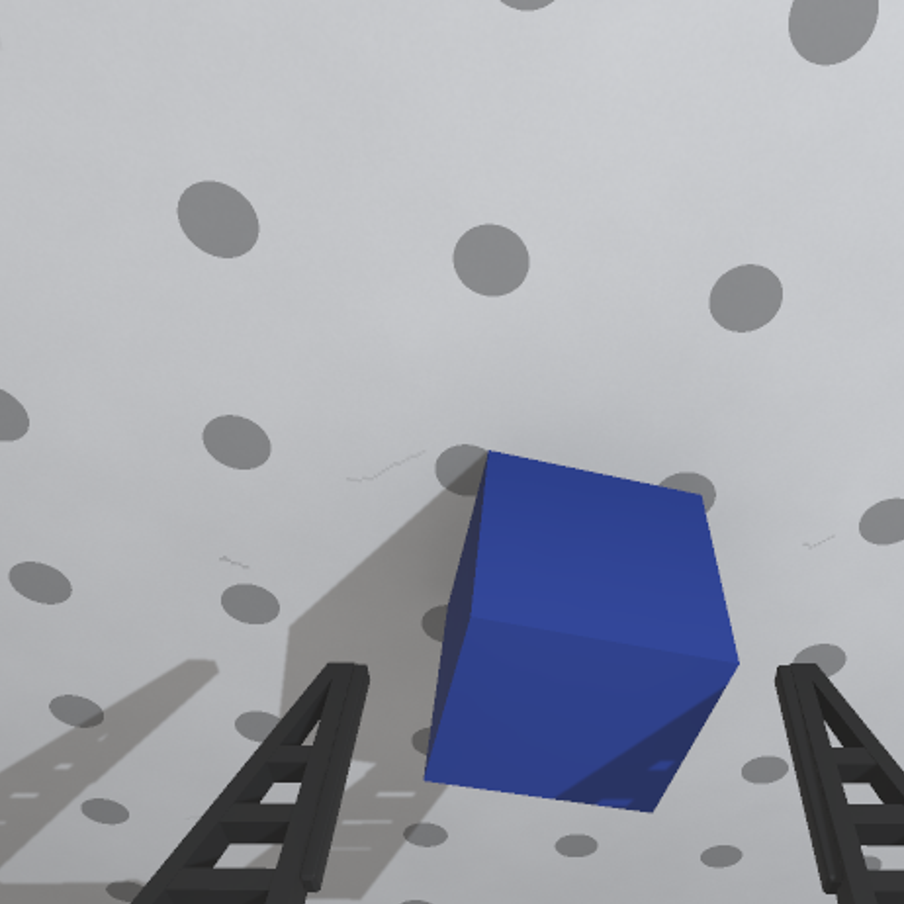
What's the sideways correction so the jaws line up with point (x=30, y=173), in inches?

left by 3.3 inches

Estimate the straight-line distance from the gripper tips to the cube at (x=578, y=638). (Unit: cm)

0.6 centimetres

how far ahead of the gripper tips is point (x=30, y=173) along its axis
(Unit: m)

0.044 metres

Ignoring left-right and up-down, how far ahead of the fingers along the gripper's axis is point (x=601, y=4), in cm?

4.6 centimetres

